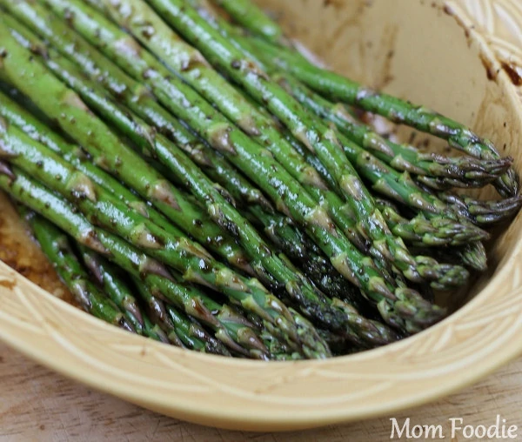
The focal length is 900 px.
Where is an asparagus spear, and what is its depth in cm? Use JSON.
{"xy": [391, 110], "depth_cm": 34.0}
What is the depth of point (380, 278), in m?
0.288
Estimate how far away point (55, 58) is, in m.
0.340
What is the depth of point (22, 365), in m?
0.310
